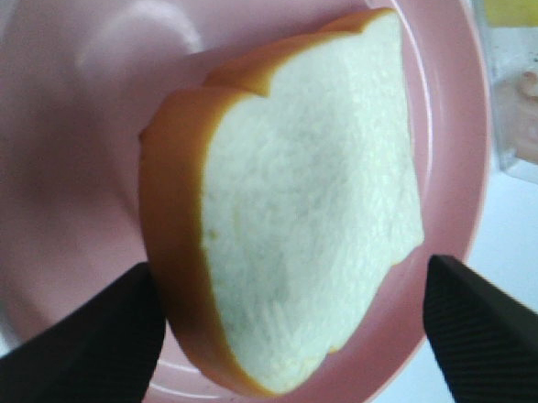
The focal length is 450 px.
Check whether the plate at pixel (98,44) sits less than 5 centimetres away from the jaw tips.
no
